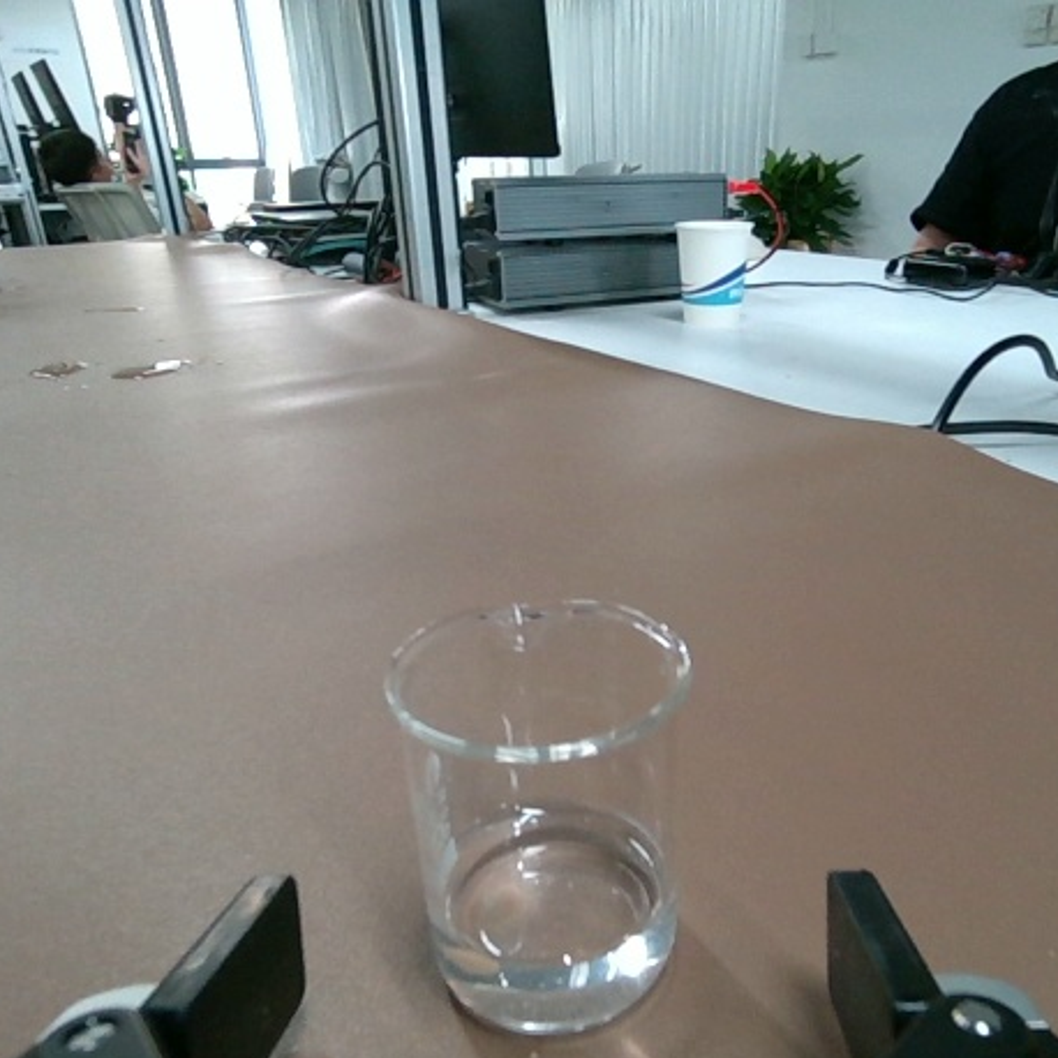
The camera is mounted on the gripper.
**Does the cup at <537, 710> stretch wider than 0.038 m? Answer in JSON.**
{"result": true}

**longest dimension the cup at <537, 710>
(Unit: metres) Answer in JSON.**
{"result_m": 0.081}

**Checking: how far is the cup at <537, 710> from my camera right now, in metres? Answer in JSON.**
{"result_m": 0.187}

